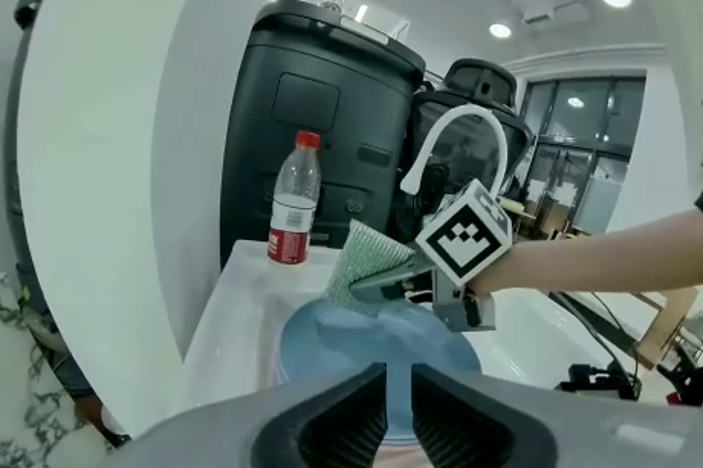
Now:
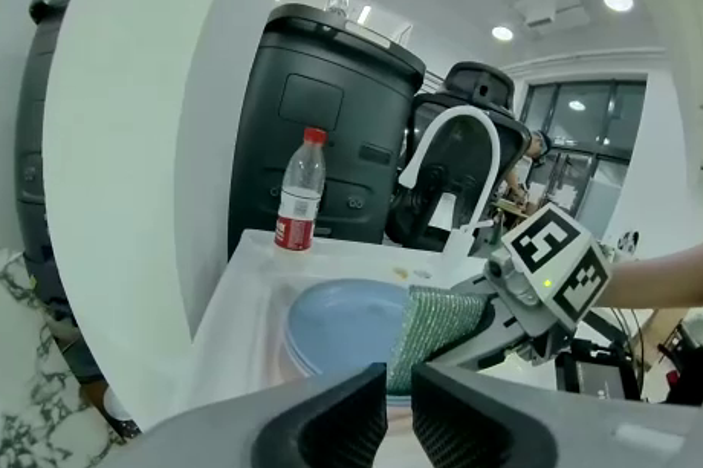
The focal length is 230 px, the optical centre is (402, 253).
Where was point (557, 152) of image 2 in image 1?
[556, 149]
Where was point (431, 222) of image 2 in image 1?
hidden
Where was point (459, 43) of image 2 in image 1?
[458, 41]
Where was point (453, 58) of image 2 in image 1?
[453, 56]
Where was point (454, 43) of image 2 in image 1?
[454, 41]
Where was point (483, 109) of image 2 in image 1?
[486, 107]
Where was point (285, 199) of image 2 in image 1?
[277, 210]
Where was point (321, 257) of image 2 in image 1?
[318, 269]
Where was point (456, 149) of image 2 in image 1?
[458, 148]
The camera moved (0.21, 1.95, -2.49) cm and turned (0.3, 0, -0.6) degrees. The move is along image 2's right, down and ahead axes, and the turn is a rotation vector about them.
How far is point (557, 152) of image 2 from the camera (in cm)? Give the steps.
Match in image 1: (556, 149)
Lens distortion: too large to triangulate
Depth by eye ~ 490.1 cm
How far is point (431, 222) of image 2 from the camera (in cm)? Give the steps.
Match in image 1: hidden, so can't triangulate
Depth by eye ~ 100.6 cm
